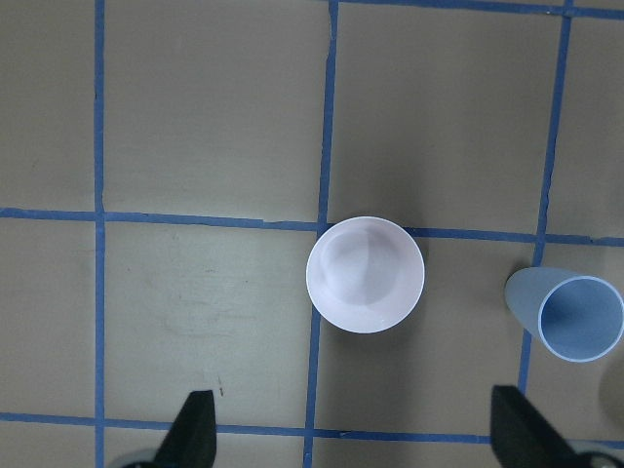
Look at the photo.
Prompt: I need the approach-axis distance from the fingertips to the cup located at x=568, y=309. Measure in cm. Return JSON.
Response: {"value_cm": 30.2}

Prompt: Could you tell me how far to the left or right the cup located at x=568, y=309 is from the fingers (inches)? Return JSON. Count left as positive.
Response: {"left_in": -9.9}

